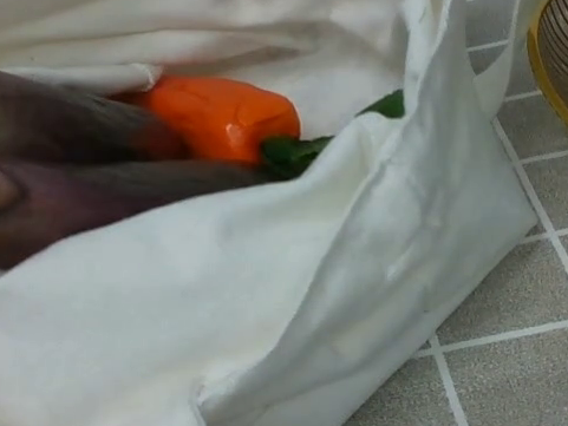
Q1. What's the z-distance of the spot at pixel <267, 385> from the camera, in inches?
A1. Somewhere near 10.0 inches.

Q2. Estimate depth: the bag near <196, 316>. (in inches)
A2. Roughly 10.1 inches from the viewpoint.

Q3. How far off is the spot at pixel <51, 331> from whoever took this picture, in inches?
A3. Close to 10.2 inches.

